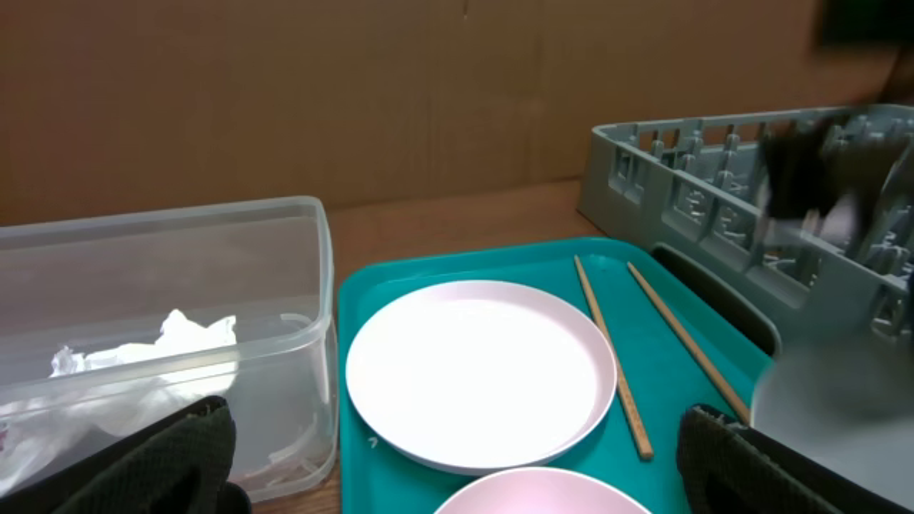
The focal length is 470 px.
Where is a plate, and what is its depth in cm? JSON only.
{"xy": [480, 363], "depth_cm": 34.4}
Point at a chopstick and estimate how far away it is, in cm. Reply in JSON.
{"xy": [646, 451], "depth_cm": 27.5}
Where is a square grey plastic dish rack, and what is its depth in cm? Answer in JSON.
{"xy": [674, 176], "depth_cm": 42.5}
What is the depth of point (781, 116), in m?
0.630
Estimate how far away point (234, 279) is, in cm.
37.7
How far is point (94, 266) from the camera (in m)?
0.342
